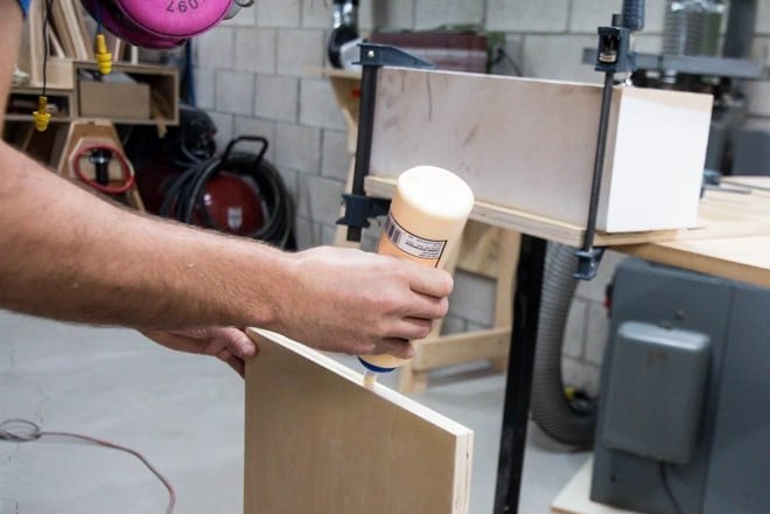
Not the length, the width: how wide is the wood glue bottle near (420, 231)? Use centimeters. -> Close to 7.5 cm.
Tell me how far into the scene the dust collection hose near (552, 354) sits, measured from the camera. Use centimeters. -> It's about 262.0 cm away.
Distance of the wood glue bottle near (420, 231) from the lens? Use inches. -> Depth: 51.9 in.
